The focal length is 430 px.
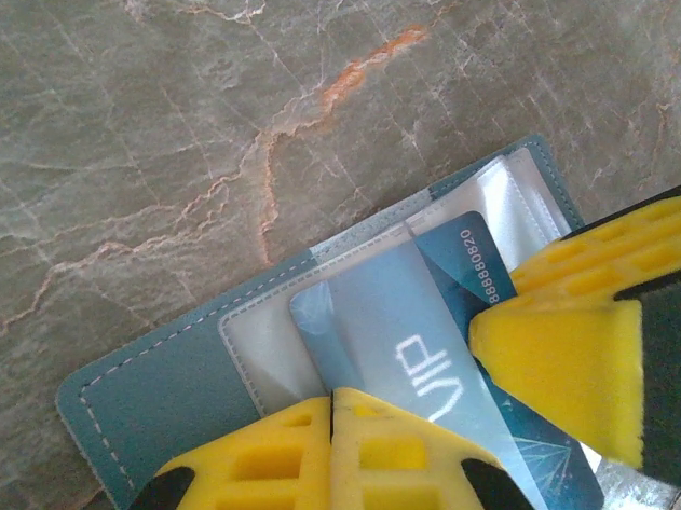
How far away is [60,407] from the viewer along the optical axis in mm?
74

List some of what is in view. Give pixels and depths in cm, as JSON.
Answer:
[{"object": "silvery card", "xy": [371, 353], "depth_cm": 10.1}]

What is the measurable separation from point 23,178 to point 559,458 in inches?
5.51

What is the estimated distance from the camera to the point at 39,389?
7.4 centimetres

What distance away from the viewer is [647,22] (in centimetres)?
22.8

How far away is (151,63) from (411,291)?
0.265 ft

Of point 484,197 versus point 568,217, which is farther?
point 568,217

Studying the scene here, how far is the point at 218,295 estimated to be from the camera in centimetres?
9.1

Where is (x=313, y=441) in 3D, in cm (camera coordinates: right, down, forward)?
(-0.4, 3.0, 6.9)

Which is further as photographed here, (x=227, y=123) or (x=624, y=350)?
(x=227, y=123)

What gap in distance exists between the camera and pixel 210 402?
0.280ft

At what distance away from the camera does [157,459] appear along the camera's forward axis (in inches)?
3.13

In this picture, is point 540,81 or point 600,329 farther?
point 540,81

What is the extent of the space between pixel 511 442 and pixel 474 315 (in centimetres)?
3.4

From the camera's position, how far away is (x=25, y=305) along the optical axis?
75 mm

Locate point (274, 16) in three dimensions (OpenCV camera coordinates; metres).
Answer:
(-0.018, -0.064, 0.113)

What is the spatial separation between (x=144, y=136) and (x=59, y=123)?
0.051 feet

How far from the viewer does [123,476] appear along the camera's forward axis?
77 mm
